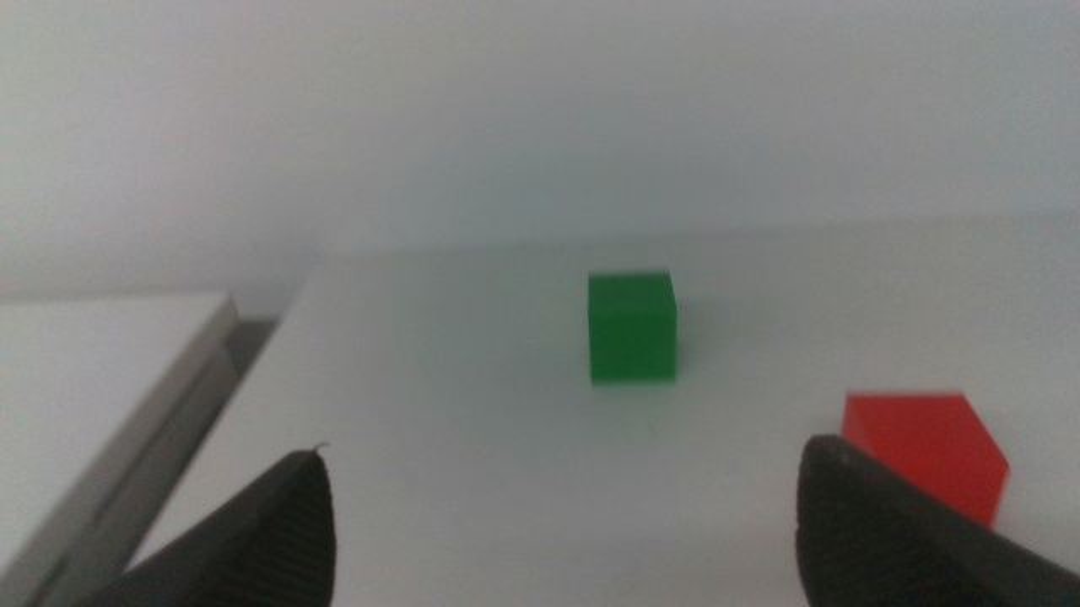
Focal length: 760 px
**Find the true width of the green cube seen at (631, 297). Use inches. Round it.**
2 inches.

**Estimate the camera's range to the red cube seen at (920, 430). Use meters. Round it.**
0.33 meters.

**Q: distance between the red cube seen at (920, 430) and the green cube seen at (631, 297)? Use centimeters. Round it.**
17 centimeters.

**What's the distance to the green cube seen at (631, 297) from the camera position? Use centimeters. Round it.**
45 centimeters.

